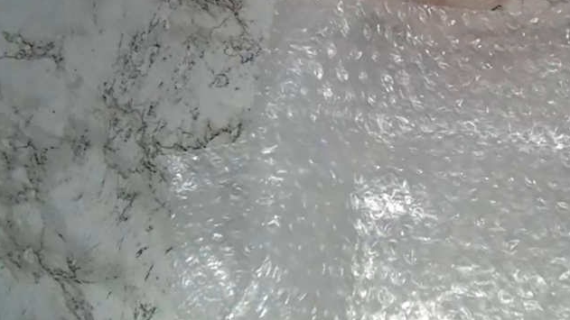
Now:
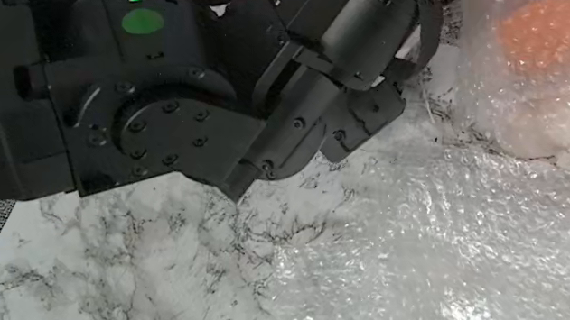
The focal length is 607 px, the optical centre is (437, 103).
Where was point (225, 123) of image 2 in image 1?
moved
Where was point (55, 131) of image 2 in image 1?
moved
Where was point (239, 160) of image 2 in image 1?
moved
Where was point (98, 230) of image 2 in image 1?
out of view
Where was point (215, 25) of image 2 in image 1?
moved
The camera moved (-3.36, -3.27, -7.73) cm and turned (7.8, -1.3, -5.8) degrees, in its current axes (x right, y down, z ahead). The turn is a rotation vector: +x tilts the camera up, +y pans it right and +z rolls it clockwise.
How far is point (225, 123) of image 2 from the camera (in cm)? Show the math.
In image 1: it moved, so can't triangulate
Depth by eye ~ 26.9 cm
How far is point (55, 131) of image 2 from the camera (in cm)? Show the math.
In image 1: it moved, so can't triangulate
Depth by eye ~ 23.6 cm
